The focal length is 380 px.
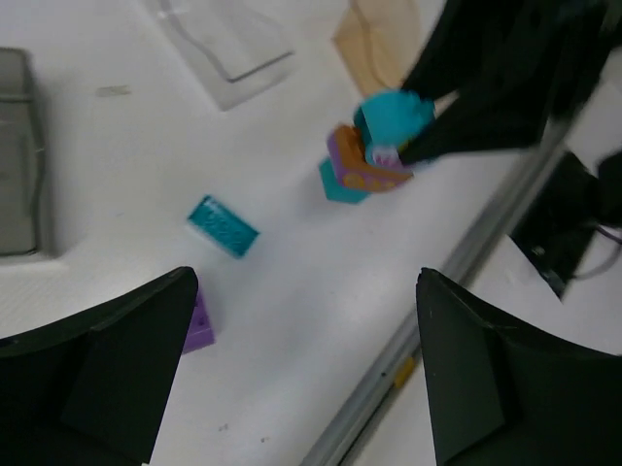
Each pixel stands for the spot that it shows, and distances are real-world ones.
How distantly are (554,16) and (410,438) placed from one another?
0.40m

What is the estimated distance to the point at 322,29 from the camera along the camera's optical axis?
0.47m

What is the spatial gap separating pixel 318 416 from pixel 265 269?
0.514 ft

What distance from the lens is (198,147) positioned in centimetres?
38.7

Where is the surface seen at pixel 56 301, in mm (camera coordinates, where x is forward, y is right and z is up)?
(322, -216, -55)

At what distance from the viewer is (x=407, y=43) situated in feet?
1.64

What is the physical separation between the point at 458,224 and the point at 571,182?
0.22 metres

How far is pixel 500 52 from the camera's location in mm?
177

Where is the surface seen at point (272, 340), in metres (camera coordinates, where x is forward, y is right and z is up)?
(0.379, -0.038, -0.103)

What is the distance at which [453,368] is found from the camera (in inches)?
4.16

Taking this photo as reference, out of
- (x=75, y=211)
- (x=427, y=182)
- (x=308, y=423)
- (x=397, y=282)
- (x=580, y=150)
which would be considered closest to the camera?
(x=75, y=211)

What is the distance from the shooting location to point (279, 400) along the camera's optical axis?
37.1 cm

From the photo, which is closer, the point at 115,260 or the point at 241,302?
the point at 115,260

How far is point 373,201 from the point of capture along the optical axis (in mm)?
447

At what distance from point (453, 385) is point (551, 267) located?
1.664 feet

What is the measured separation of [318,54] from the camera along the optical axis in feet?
1.50

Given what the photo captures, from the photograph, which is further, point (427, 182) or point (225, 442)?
point (427, 182)

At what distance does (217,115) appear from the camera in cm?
40.0

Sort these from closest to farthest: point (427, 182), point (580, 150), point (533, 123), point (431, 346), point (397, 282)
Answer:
point (431, 346) < point (533, 123) < point (397, 282) < point (427, 182) < point (580, 150)

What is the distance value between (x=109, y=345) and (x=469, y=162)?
1.678 feet

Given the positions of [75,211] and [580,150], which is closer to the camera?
[75,211]

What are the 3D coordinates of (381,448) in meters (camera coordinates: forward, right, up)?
(0.397, 0.074, -0.222)

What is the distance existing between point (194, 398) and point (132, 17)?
1.251 ft
